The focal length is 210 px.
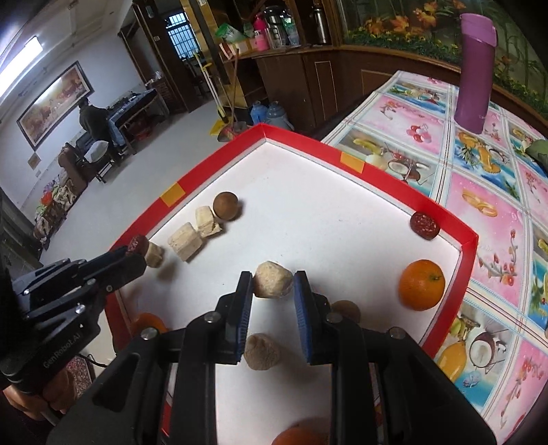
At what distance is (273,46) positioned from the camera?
1.12 meters

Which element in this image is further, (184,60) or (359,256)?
(184,60)

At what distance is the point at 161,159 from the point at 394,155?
8.138 ft

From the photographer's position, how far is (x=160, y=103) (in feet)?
9.01

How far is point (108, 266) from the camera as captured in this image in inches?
4.37

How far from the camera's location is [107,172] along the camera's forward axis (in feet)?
8.66

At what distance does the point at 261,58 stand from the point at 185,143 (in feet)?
4.63

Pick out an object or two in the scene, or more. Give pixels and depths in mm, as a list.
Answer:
- red-rimmed tray (308, 147): 207 mm

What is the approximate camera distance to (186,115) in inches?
113.91

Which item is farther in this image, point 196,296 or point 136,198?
point 136,198

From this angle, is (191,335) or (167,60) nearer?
(191,335)

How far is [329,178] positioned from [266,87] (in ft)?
5.07

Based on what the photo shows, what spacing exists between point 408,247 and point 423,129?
21.6cm

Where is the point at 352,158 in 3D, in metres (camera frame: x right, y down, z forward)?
(0.073, -0.060, 0.172)

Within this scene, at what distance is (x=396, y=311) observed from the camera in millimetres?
119

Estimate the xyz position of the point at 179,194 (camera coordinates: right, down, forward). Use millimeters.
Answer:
(-99, -33, 211)

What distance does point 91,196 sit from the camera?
236.5 cm

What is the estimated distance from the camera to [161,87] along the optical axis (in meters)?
2.68
